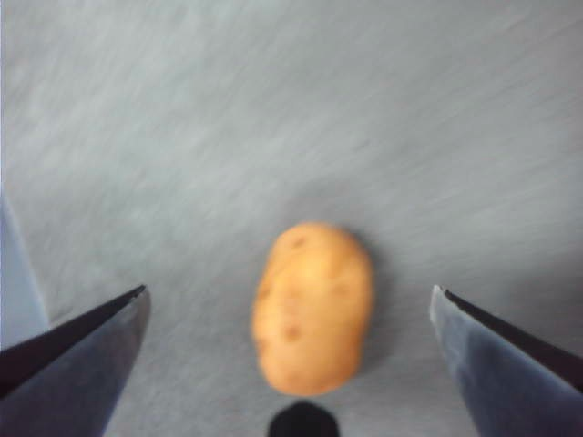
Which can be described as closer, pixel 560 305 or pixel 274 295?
pixel 274 295

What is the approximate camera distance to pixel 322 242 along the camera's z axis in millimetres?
221

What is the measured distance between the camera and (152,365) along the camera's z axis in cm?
26.4

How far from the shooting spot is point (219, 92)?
31.9 cm

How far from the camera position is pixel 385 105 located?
0.959ft

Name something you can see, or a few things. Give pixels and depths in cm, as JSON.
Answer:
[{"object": "potato", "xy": [314, 309], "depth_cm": 20.1}]

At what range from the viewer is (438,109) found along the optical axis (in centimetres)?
28.4

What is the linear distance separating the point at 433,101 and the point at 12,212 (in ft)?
1.064

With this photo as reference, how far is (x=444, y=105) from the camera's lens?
285 mm

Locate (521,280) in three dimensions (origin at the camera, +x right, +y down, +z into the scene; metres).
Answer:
(0.130, 0.037, 0.241)

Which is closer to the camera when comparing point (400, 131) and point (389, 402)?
point (389, 402)

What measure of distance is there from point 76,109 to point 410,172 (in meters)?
0.267

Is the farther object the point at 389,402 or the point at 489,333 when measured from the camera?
the point at 389,402

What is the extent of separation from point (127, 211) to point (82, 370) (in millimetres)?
226

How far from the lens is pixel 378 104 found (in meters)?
0.293

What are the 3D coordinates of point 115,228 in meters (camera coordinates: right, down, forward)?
(-0.133, 0.008, 0.298)

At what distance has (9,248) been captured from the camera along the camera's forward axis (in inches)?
12.10

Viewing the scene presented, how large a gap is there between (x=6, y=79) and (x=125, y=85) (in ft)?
0.382
